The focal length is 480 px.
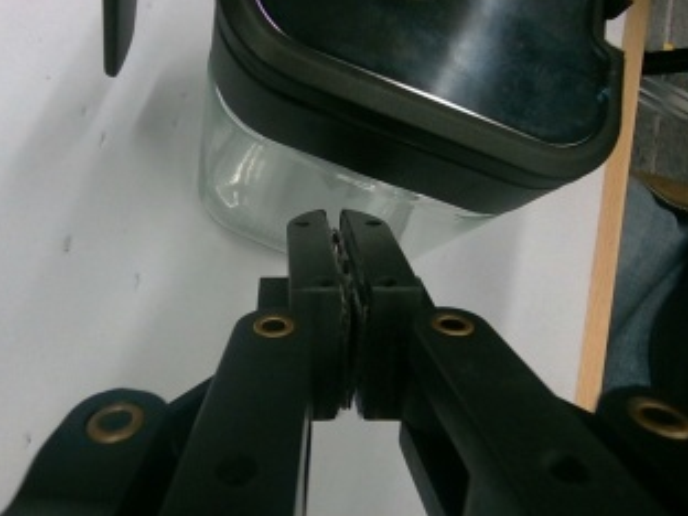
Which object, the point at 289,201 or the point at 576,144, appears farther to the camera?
the point at 289,201

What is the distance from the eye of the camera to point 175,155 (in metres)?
0.150

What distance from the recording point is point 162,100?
0.502 feet

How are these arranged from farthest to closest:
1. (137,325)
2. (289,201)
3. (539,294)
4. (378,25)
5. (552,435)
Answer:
(539,294) → (289,201) → (137,325) → (378,25) → (552,435)

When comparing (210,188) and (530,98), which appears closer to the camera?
(530,98)

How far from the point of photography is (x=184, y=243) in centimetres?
14.4

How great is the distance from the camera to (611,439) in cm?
6.1

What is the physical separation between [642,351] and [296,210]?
0.710ft

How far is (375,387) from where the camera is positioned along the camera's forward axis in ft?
0.283

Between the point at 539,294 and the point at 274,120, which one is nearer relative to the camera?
the point at 274,120

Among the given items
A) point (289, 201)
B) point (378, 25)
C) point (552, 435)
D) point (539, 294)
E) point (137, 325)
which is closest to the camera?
point (552, 435)

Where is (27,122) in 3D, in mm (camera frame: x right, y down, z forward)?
(-97, -42, 137)

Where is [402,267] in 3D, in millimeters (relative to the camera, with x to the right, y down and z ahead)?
(11, 2, 91)

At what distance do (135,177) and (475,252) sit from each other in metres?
0.119

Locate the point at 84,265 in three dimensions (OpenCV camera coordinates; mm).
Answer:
(-75, 2, 133)

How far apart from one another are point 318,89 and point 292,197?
0.082 metres

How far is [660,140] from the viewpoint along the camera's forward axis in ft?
3.743

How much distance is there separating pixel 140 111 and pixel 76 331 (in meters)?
0.072

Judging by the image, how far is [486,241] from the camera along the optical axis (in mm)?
180

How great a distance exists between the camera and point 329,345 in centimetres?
8.5

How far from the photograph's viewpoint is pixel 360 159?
8.8 cm

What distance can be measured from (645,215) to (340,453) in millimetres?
265

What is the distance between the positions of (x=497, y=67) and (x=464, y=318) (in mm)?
43
